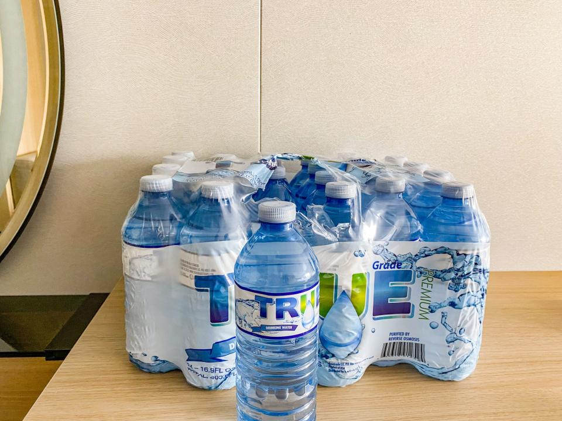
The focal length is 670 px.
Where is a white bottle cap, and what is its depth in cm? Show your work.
Position in the image: (277, 211)
Opposite edges: (257, 211), (296, 211)
Span in pixels = 296 - 257 = 39 px
Actual span ≈ 3.3 cm
Distance from the camera = focal length * actual span / span in pixels = 670 * 3.3 / 39 = 56.7 cm
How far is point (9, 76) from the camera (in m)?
0.78
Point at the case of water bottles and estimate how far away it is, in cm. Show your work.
Position in the image: (356, 248)
Opposite edges: (124, 259), (487, 268)
Span in pixels = sqrt((487 - 124)^2 + (268 - 259)^2) = 363 px
Actual span ≈ 34.6 cm
Distance from the camera = focal length * actual span / span in pixels = 670 * 34.6 / 363 = 63.9 cm
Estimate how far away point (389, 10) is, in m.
0.80
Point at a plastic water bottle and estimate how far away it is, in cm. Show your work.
Position in the image: (209, 287)
Opposite edges: (204, 387), (214, 180)
Span in pixels = sqrt((214 - 204)^2 + (387 - 180)^2) = 207 px
Actual span ≈ 19.1 cm
Distance from the camera = focal length * actual span / span in pixels = 670 * 19.1 / 207 = 61.8 cm
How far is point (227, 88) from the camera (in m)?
0.81
